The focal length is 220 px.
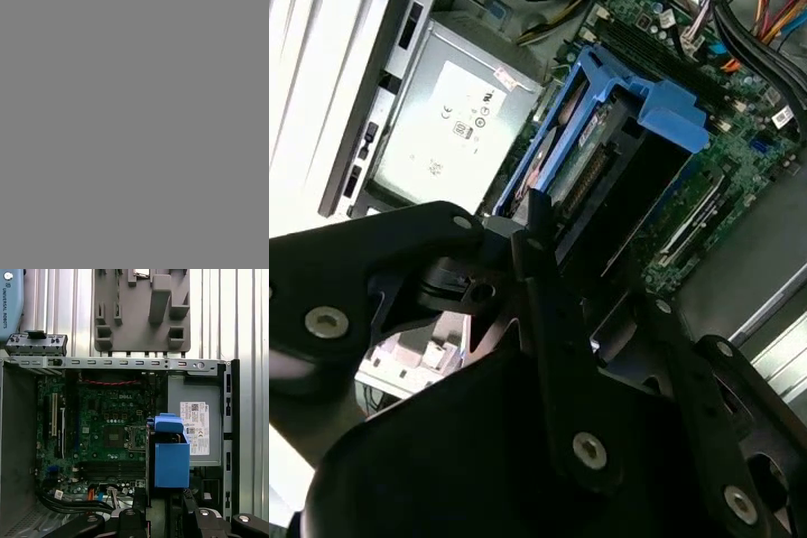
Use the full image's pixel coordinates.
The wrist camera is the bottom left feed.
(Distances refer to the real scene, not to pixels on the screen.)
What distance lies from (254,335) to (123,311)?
296 millimetres

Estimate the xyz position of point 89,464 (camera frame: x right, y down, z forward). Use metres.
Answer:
(-0.090, 0.123, 0.454)

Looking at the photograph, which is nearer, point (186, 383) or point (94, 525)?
point (94, 525)

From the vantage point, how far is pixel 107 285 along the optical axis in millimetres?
482

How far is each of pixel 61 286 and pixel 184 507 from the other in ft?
1.705

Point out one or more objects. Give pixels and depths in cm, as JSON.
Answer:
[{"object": "grey metal box", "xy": [195, 425], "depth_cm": 31.8}, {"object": "disk", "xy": [171, 463], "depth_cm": 12.5}]

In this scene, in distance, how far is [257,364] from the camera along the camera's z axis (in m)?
0.474

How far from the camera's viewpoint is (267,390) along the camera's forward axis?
18.54 inches

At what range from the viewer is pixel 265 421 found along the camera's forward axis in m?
0.469

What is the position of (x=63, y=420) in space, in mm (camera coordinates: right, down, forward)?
(-122, 29, 394)

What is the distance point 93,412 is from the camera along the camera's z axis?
464 millimetres

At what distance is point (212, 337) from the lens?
1.575 feet

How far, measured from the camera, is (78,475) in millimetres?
453

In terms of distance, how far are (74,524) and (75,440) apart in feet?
1.163

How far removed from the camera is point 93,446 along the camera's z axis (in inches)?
18.16

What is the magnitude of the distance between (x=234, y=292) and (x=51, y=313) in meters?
0.408

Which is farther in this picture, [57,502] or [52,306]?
[52,306]

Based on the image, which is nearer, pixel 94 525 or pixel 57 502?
pixel 94 525
